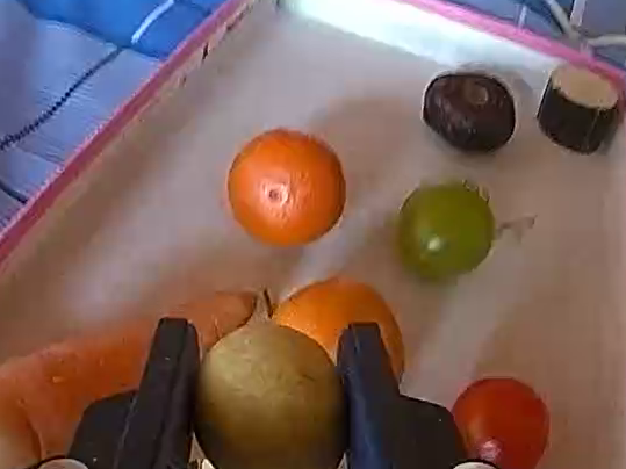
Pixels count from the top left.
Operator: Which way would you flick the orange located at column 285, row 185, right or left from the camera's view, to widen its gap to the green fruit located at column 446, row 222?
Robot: left
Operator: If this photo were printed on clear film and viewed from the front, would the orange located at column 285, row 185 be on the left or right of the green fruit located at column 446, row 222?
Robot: left
